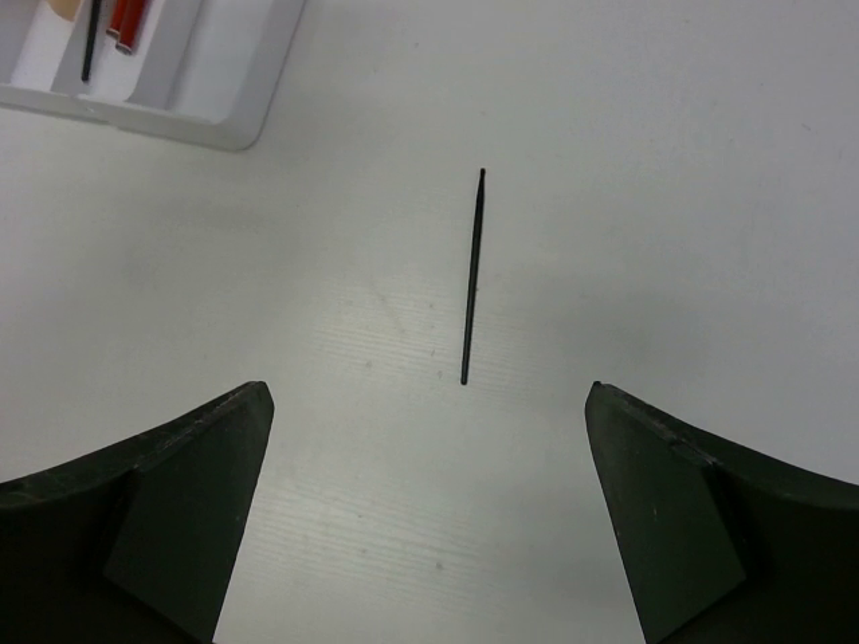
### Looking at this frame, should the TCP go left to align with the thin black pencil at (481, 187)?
no

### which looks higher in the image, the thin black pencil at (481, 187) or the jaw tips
the thin black pencil at (481, 187)

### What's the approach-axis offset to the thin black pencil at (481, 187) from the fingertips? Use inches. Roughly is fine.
10

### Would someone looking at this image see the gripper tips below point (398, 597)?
no

